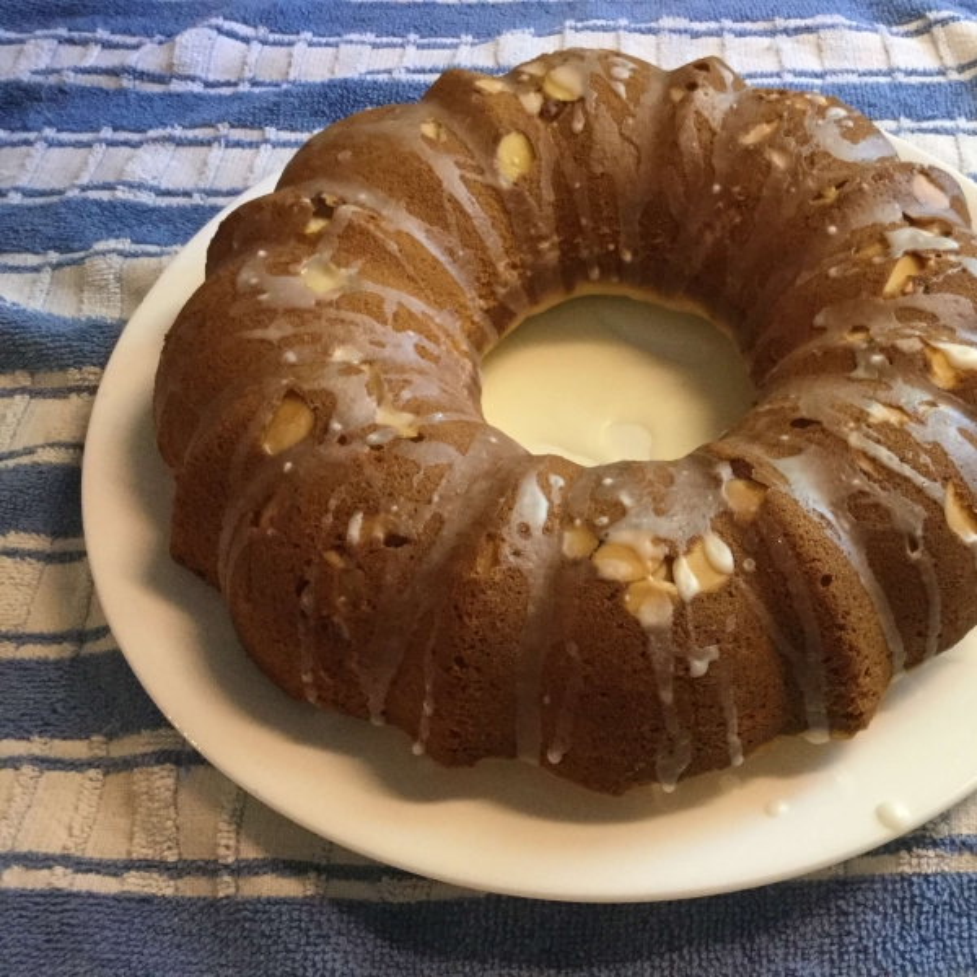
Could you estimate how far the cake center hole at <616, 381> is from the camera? Maybe 0.460 m.
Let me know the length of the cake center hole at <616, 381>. 0.078 m, roughly.
